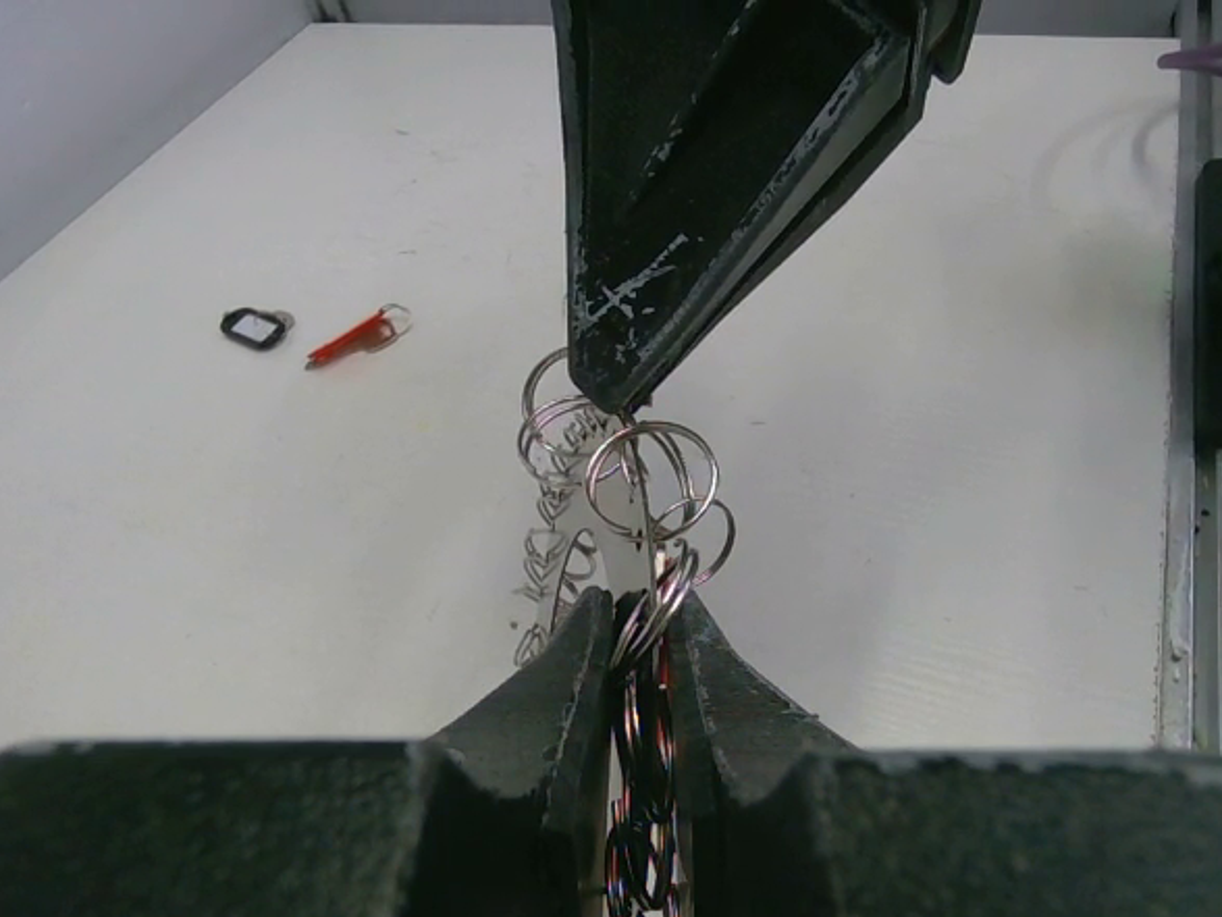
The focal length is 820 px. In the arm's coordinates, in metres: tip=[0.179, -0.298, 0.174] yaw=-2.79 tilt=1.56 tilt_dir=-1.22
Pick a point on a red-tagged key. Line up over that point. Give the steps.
Red-tagged key: pixel (379, 331)
Where the gripper would land: (649, 605)
Error right in the image ~ -0.176 m
Error up in the image ~ 0.277 m
Image right, in the arm's axes = (cos(yaw), sin(yaw)) = (cos(-2.79), sin(-2.79)) = (-0.939, -0.344)
Image up, in the arm's axes = (-sin(yaw), cos(yaw)) = (0.344, -0.939)
Move = error right * image right + error up * image up = -0.176 * (-0.939, -0.344) + 0.277 * (0.344, -0.939) = (0.261, -0.200) m
Goal = tip + move = (0.179, -0.298) + (0.261, -0.200) = (0.440, -0.498) m
Length of the move = sqrt(0.261**2 + (-0.200)**2) = 0.329 m
Lined up before the move (within 0.02 m)? 0.329 >= 0.02, so no
